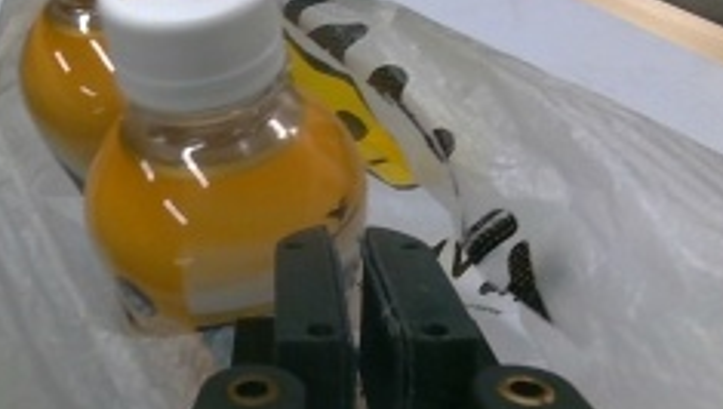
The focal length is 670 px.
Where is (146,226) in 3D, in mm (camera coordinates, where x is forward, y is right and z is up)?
(97, -32, -3)

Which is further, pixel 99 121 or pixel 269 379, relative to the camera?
pixel 99 121

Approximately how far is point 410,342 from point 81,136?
3.94 inches

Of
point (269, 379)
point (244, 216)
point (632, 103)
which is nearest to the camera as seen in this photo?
point (269, 379)

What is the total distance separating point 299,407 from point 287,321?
15mm

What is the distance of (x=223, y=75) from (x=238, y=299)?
0.110ft

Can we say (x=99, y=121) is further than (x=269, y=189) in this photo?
Yes

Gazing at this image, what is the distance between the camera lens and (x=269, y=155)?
9.8 centimetres

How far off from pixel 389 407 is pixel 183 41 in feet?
0.19

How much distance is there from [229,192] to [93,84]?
0.201 feet

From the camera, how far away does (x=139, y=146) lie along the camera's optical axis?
0.10 metres

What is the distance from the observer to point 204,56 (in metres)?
0.10

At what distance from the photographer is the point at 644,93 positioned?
369mm

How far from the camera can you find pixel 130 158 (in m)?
0.10

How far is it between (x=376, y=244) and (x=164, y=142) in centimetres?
3.4

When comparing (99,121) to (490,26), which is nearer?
(99,121)

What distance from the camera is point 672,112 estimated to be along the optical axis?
358mm

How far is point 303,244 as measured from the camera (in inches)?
3.77

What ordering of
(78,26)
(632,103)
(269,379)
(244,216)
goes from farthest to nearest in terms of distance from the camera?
(632,103), (78,26), (244,216), (269,379)

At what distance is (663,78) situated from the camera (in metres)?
0.38

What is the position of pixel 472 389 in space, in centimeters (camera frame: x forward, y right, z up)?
(6.9, 1.1, -1.9)

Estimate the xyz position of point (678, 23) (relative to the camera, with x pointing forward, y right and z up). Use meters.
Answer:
(0.457, 0.200, 0.115)

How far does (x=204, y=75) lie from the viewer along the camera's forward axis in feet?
0.30
